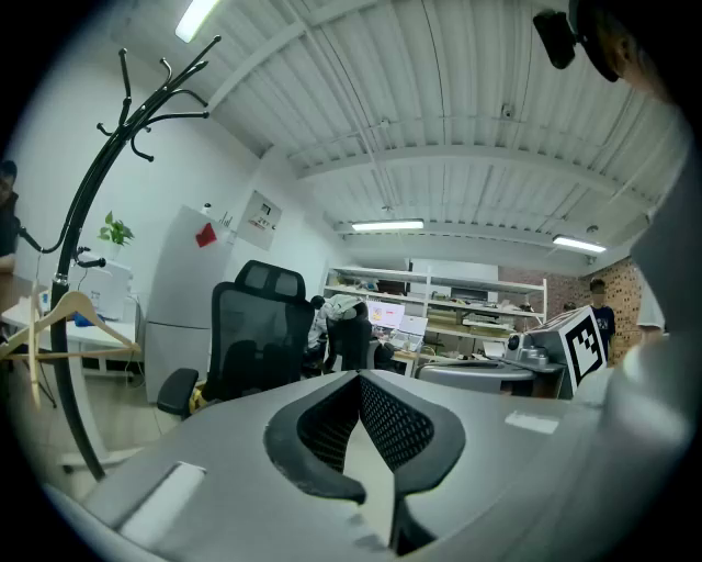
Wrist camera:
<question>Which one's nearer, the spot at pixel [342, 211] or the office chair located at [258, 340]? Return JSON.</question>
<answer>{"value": "office chair located at [258, 340]"}</answer>
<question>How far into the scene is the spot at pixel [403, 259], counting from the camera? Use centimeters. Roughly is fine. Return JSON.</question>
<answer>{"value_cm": 348}</answer>
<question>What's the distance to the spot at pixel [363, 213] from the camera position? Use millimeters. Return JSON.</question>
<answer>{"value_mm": 2897}</answer>
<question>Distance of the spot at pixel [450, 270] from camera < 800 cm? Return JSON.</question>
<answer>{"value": true}</answer>
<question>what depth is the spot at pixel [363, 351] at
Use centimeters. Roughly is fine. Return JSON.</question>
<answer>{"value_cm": 131}</answer>
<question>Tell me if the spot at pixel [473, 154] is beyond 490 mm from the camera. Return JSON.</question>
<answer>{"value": true}</answer>
